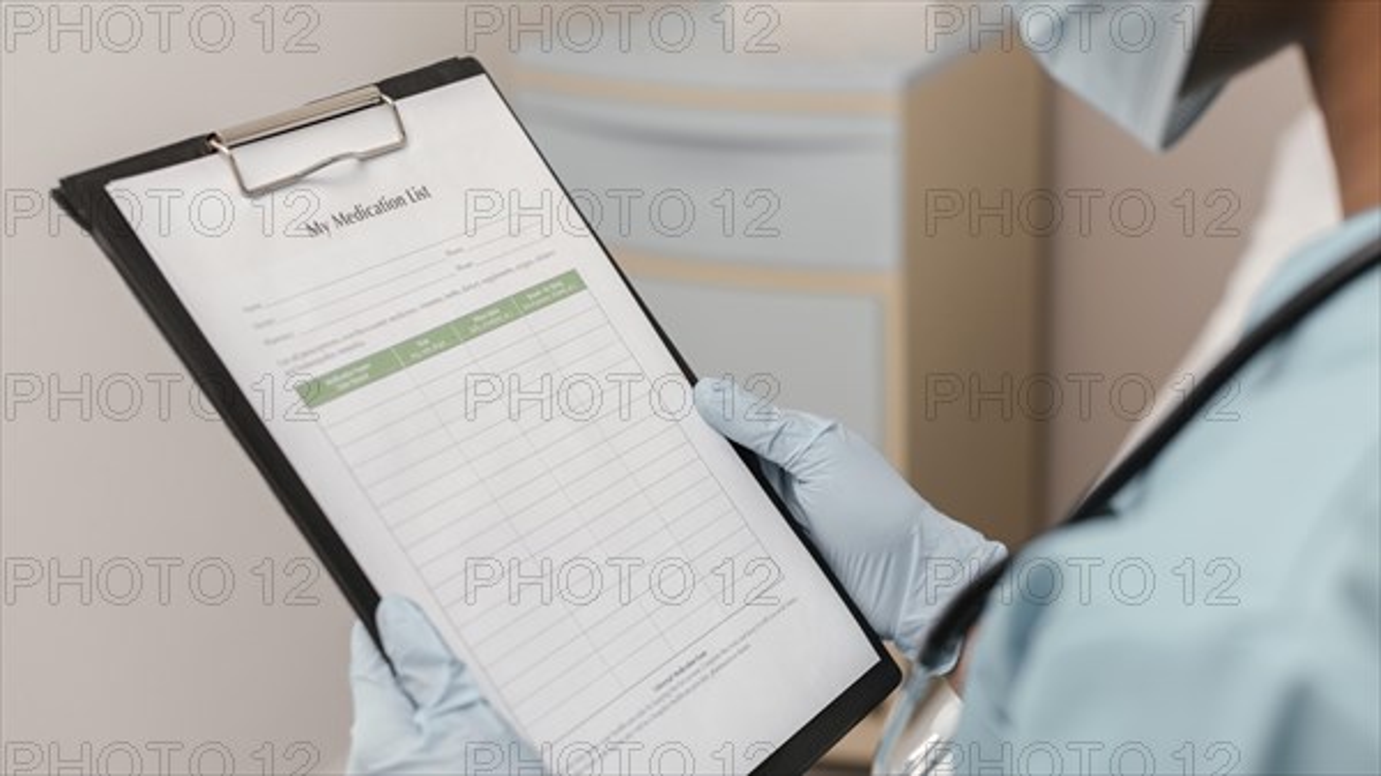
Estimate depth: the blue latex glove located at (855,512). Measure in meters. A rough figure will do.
Maybe 1.33 meters.
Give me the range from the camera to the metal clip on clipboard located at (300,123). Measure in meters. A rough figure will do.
The metal clip on clipboard located at (300,123) sits about 1.22 meters away.
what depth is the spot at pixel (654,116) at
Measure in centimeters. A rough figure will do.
187 centimeters.
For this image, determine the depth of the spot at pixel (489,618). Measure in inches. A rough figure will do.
The spot at pixel (489,618) sits about 47 inches away.
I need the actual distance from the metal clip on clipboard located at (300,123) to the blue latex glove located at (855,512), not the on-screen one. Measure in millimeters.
355 millimeters
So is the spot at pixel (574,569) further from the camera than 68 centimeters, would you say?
yes
